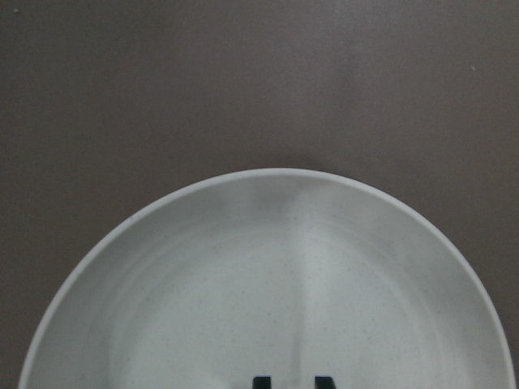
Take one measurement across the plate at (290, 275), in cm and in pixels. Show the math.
True size ~ 16.5 cm
Edge pixels: (67, 278), (478, 278)
Size in pixels = 478 - 67 = 411 px
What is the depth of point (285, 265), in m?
0.17
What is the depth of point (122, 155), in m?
0.18
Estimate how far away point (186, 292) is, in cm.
16.9
